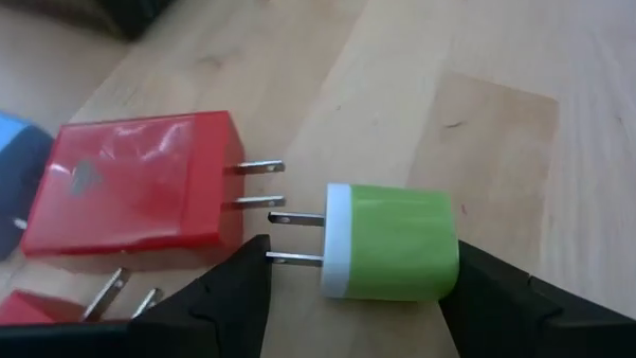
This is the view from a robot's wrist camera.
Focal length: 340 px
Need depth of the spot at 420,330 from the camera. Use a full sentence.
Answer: The camera is separated from the spot at 420,330 by 10.3 cm.
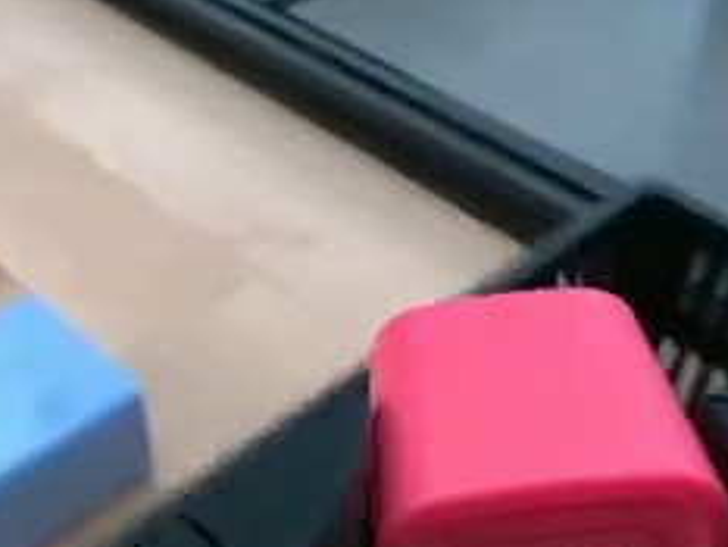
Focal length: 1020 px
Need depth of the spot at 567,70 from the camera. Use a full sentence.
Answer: The camera is separated from the spot at 567,70 by 203.8 cm.
